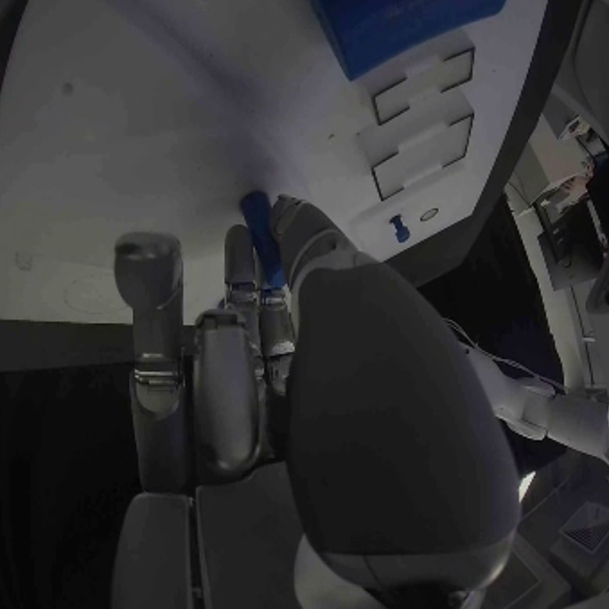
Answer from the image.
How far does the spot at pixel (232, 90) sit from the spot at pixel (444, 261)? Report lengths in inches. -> I get 22.3 inches.
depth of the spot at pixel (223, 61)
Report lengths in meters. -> Roughly 0.071 meters.
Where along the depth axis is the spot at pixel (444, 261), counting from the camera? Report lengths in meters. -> It's 0.516 meters away.
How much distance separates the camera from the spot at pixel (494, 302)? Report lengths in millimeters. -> Looks like 1083 millimeters.
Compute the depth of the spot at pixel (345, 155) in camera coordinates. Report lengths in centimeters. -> The depth is 13.9 centimeters.
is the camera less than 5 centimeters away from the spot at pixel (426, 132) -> no
